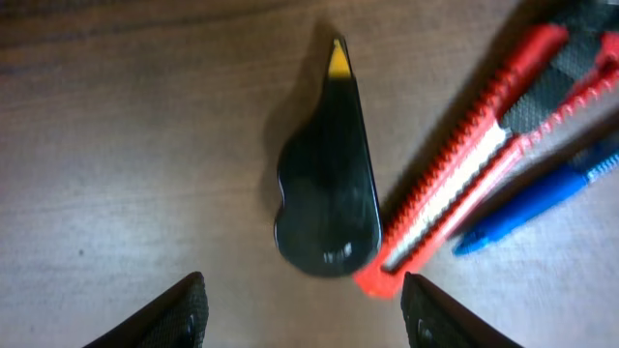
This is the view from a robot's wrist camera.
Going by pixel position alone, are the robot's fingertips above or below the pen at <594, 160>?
below
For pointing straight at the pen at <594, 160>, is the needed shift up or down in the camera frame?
up
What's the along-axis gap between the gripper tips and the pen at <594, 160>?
0.040 meters
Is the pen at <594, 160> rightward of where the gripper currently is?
yes
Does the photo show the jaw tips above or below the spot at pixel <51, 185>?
below
